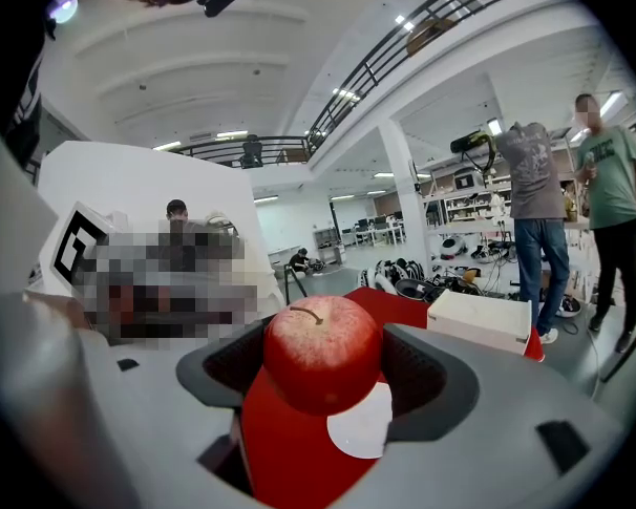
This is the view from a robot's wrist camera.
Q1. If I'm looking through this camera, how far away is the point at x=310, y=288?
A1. approx. 3.30 m

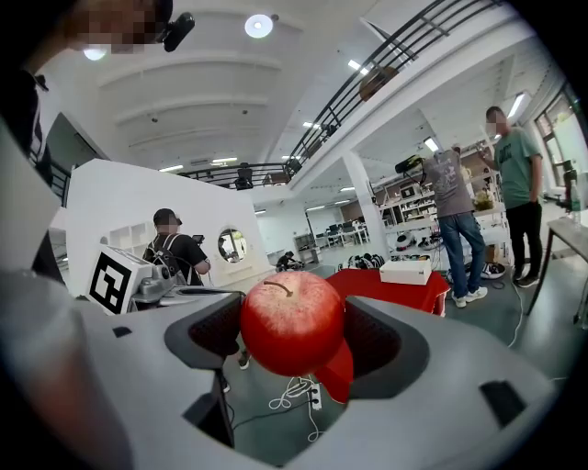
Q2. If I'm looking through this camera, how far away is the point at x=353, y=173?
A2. approx. 2.42 m

